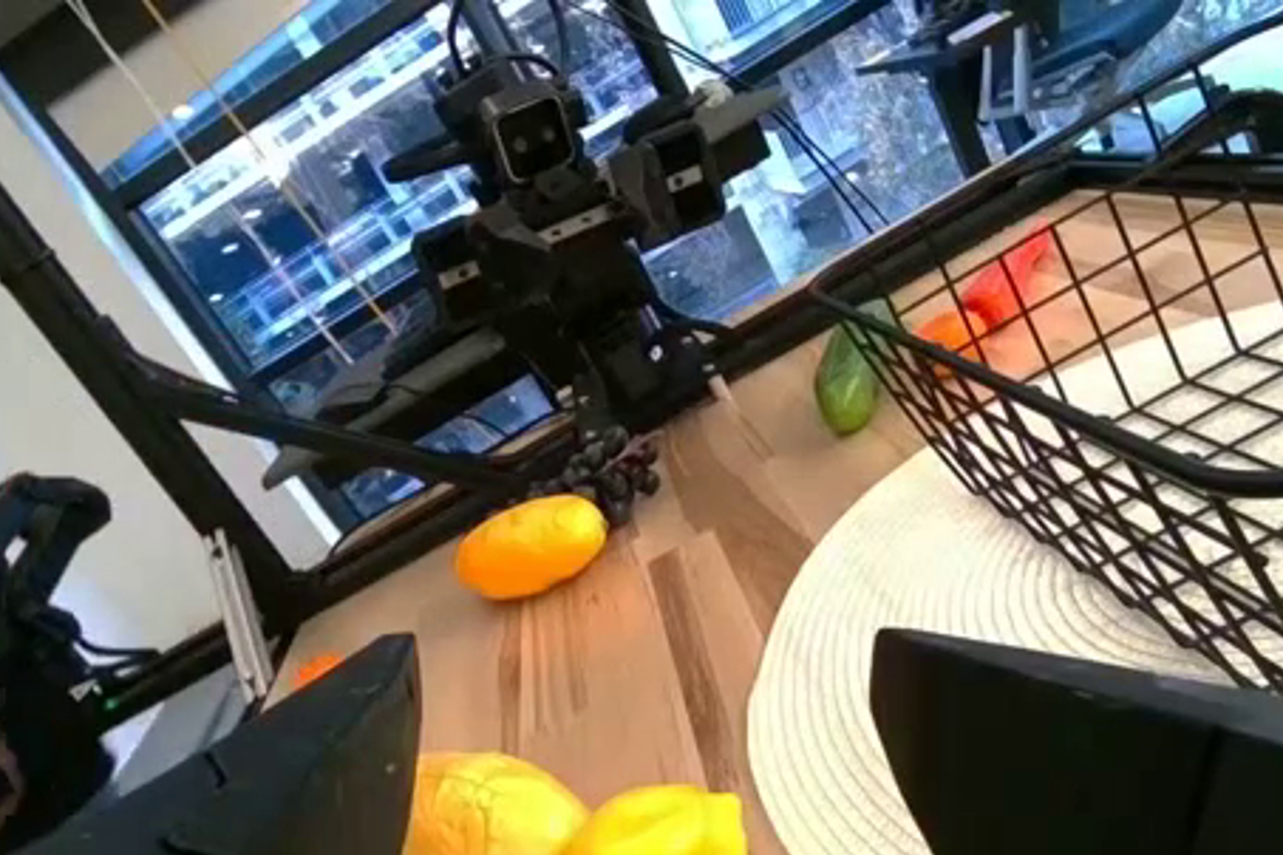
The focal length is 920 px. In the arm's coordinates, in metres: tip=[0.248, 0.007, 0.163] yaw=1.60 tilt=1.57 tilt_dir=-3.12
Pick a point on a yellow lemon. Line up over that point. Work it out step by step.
Yellow lemon: at (497, 816)
Spot straight below the gripper: below the image
Offset right in the image ≈ -0.113 m
Offset up in the image ≈ 0.179 m
Image right, in the arm's axes = (cos(yaw), sin(yaw)) = (cos(1.60), sin(1.60)) = (-0.029, 1.000)
Image up, in the arm's axes = (-sin(yaw), cos(yaw)) = (-1.000, -0.029)
Move = offset right × image right + offset up × image up = -0.113 × (-0.029, 1.000) + 0.179 × (-1.000, -0.029) = (-0.176, -0.118) m
Goal = tip + move = (0.248, 0.007) + (-0.176, -0.118) = (0.072, -0.111) m
Distance to move = √((-0.176)² + (-0.118)²) = 0.212 m
Lined up to begin with (within 0.02 m)? 0.212 ≥ 0.02, so no
